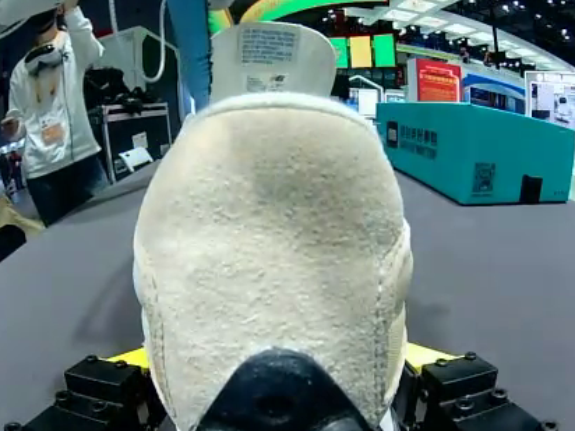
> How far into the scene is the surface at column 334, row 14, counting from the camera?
~6066 millimeters
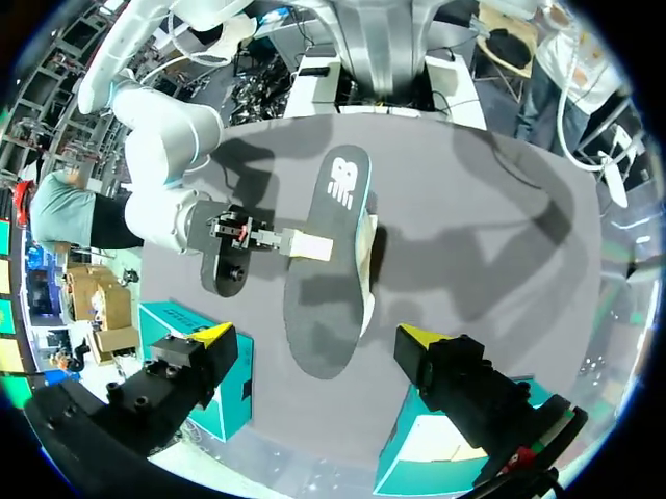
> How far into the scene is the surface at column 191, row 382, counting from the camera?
~61 millimeters
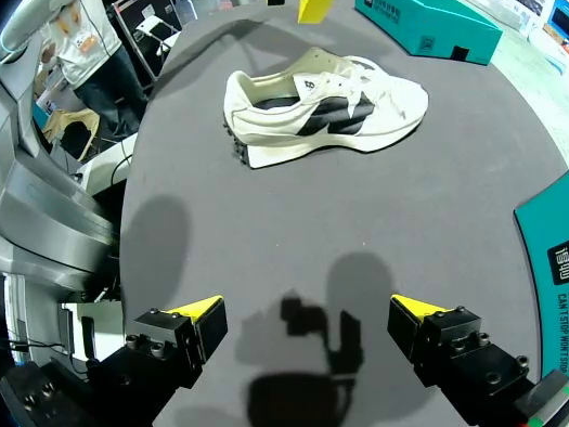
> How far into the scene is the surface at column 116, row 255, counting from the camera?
~582 millimeters
